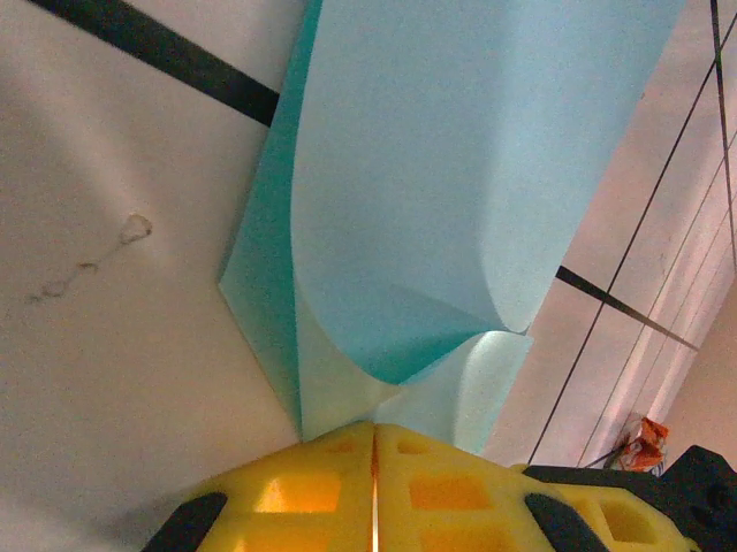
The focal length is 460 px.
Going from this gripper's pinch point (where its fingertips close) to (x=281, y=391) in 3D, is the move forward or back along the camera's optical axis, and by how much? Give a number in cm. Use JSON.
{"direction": "back", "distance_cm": 2.2}

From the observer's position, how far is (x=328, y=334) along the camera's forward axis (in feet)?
0.25

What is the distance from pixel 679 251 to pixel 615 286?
104mm

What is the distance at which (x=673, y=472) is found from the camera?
136mm

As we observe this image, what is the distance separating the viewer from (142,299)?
0.168 ft

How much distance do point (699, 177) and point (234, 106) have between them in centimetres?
25.2

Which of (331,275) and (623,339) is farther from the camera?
(623,339)

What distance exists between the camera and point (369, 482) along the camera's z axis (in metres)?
0.07

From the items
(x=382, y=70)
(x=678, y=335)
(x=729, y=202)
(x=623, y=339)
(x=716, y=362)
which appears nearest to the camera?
(x=382, y=70)

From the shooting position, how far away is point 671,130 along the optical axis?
0.17 m

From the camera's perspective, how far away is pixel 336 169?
2.51 inches

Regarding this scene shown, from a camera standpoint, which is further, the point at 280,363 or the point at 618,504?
the point at 618,504

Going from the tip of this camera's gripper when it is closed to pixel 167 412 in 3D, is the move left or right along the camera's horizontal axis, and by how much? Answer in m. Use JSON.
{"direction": "left", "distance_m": 0.027}

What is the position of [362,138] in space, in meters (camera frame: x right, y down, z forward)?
(-0.001, -0.020, 0.065)

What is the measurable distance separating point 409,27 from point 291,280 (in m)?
0.04

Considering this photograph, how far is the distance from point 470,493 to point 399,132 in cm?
5.7

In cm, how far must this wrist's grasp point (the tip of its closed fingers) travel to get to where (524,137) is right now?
7.1

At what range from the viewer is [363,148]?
0.216ft

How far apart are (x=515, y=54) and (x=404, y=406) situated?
0.07 meters

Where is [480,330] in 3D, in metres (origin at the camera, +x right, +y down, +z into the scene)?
(0.028, 0.013, 0.111)

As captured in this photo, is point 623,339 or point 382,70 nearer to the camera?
point 382,70

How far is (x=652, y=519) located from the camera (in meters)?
0.11

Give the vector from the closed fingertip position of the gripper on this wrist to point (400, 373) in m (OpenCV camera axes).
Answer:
(0.006, -0.015, 0.000)

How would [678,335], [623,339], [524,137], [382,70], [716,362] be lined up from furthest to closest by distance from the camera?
1. [716,362]
2. [678,335]
3. [623,339]
4. [524,137]
5. [382,70]

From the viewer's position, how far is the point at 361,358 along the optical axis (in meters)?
0.08

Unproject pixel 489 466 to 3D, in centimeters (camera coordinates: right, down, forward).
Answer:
(1.9, 3.0, 7.1)

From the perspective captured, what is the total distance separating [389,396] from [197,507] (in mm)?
44
